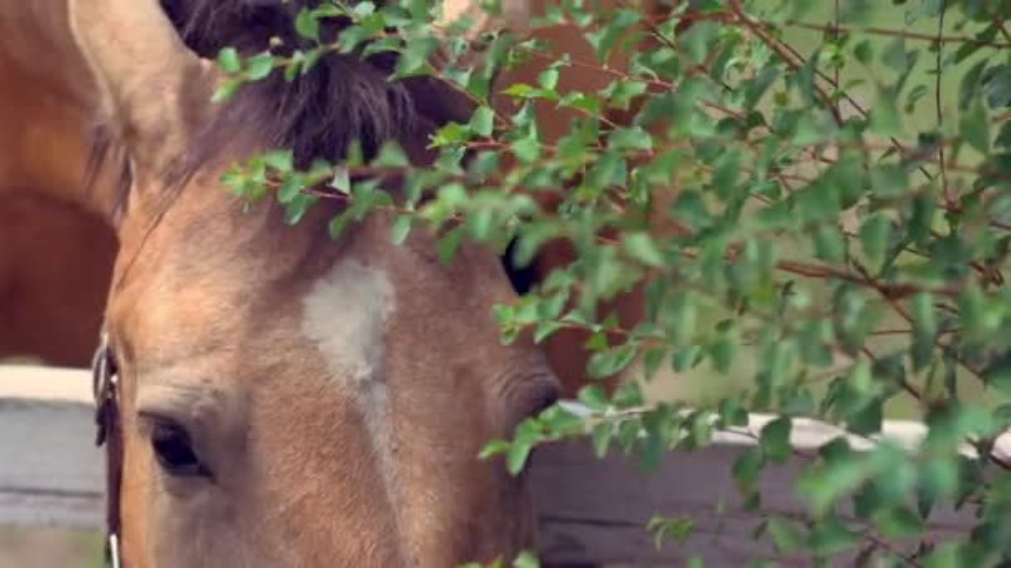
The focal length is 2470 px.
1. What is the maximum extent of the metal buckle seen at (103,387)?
The estimated length of the metal buckle seen at (103,387) is 5.3 centimetres.
